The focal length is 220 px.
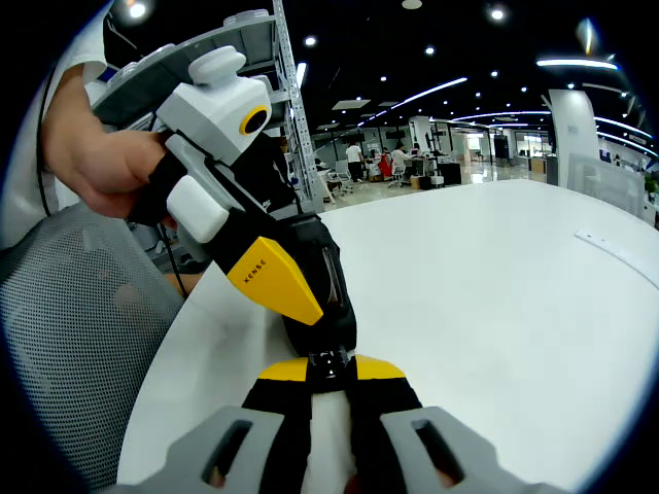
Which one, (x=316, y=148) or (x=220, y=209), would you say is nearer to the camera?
(x=220, y=209)

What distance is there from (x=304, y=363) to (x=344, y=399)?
0.036 m

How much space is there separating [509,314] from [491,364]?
0.053 meters

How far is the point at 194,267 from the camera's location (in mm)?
1274

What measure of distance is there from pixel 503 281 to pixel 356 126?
6434 millimetres

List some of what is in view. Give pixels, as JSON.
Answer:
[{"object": "mesh chair", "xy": [83, 340]}]

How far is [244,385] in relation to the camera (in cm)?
11.9

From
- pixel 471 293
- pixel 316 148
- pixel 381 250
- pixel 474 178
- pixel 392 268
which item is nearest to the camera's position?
pixel 471 293

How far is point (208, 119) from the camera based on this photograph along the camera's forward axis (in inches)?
3.59

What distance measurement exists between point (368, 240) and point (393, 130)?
633.4 centimetres

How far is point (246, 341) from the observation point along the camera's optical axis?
0.162 metres

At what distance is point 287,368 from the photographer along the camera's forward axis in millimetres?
89

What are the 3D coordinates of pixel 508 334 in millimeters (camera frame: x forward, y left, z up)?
(107, -121, -55)

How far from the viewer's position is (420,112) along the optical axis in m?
4.933

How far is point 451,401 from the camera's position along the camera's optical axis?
0.084m

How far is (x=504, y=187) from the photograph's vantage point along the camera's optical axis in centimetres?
50.5

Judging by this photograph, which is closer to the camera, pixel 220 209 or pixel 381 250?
pixel 220 209

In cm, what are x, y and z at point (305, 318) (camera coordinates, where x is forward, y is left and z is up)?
(10.5, 1.4, -3.1)
